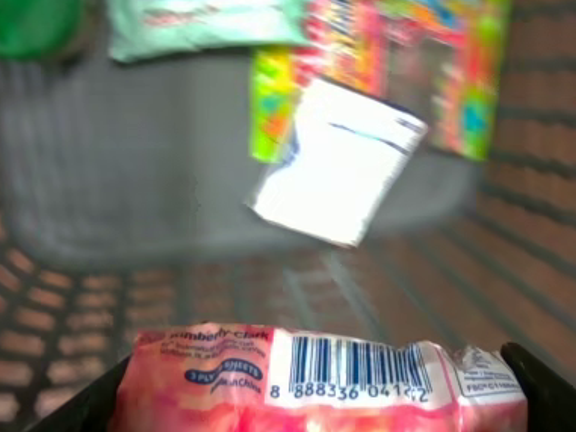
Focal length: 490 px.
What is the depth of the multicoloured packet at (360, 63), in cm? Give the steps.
Actual size ≈ 18.4 cm
Edges: (254, 63), (496, 63)
Apparent size = 496 - 254 = 242 px
Distance from the camera = focal length * actual size / apparent size = 490 * 18.4 / 242 = 37.3 cm
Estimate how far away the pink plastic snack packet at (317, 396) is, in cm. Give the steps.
Actual size ≈ 6.1 cm
Edges: (118, 396), (523, 396)
Apparent size = 523 - 118 = 405 px
Distance from the camera = focal length * actual size / apparent size = 490 * 6.1 / 405 = 7.4 cm
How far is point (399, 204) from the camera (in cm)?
40.4
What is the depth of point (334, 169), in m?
0.35
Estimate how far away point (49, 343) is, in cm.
26.2
